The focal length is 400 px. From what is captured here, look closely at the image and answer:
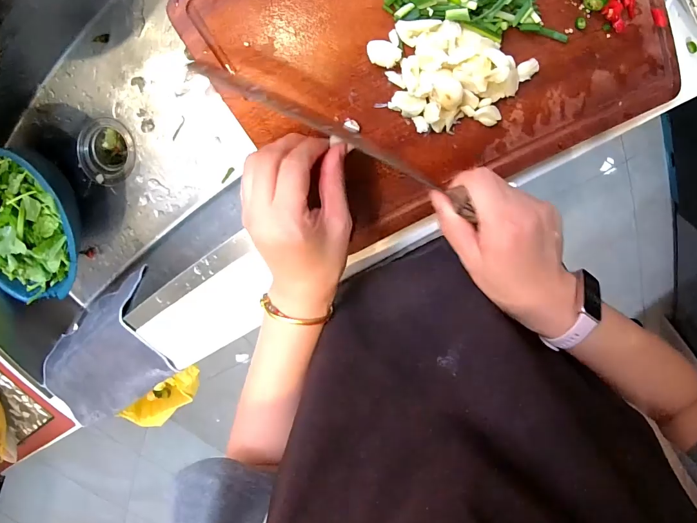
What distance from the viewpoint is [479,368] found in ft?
0.859

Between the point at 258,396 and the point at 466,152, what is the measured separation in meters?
0.273

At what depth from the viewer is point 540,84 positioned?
27.8cm

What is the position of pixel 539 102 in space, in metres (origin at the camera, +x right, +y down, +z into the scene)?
(0.158, -0.137, 0.287)

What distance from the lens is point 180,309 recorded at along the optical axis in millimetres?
468

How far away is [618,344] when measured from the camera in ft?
0.832

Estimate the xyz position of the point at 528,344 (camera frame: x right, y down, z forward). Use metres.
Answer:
(0.135, 0.062, 0.273)

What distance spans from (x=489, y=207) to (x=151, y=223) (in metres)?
0.536

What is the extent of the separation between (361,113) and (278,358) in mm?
206

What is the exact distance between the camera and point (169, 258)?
23.17 inches

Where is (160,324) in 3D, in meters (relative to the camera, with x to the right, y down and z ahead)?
(-0.239, 0.077, 0.459)

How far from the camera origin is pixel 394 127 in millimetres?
300

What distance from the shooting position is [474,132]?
303 millimetres

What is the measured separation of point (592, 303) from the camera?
25.1cm

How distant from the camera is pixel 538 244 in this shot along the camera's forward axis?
241mm

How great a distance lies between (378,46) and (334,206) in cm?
12.4
